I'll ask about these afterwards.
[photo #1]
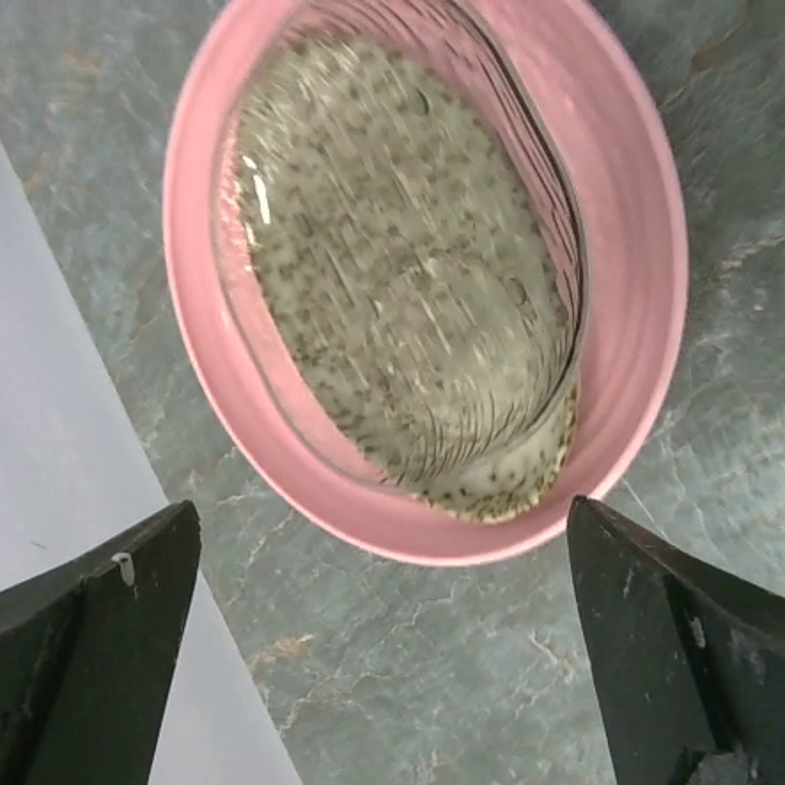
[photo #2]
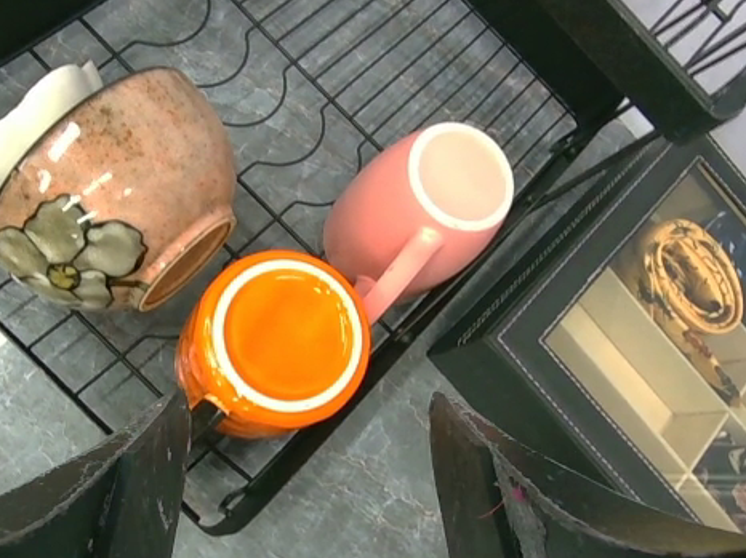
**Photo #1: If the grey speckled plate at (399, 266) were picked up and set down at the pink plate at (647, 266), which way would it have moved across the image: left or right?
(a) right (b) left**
a

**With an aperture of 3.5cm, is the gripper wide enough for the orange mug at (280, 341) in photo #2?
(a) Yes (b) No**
b

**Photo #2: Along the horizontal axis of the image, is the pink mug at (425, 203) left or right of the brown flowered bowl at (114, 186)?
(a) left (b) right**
b

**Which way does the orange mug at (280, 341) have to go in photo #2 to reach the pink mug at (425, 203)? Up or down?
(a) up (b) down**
a

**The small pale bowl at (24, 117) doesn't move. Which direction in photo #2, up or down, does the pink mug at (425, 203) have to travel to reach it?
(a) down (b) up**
b

